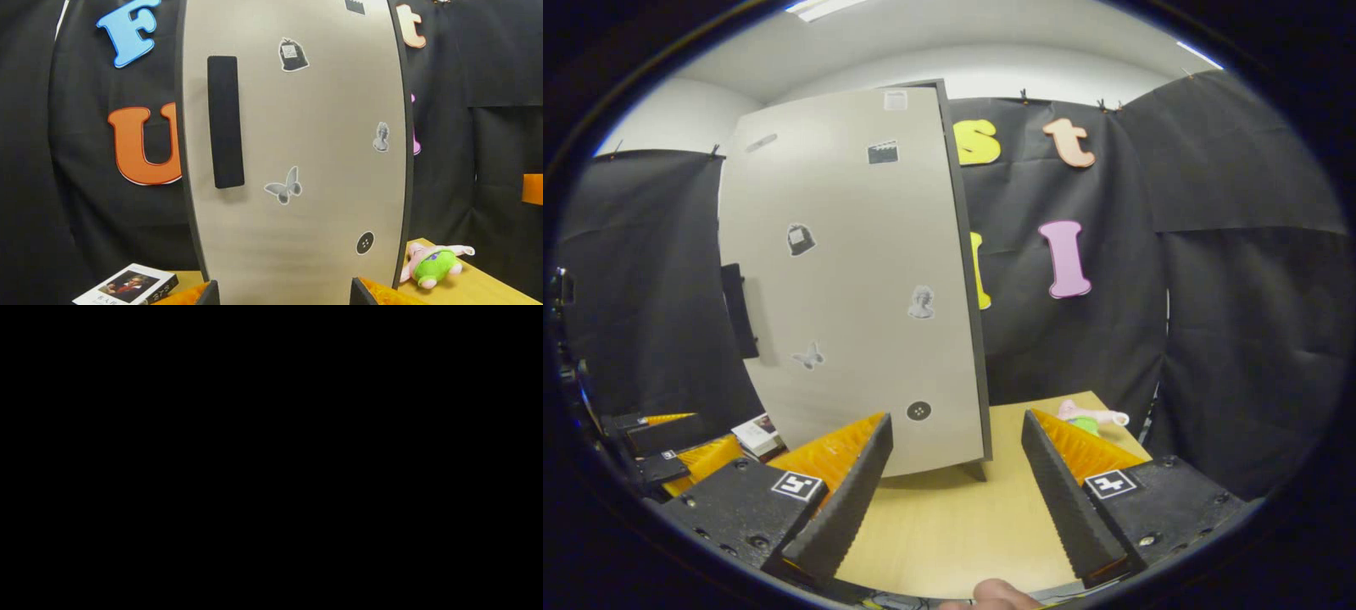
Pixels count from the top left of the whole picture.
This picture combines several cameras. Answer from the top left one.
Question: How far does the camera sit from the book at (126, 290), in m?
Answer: 0.46 m

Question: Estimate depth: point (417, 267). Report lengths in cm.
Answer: 56 cm

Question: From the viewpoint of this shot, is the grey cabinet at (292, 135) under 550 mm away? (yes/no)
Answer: yes

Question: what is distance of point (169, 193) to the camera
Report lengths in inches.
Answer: 31 in

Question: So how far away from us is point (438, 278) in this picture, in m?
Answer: 0.51 m

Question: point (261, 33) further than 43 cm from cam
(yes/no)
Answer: no

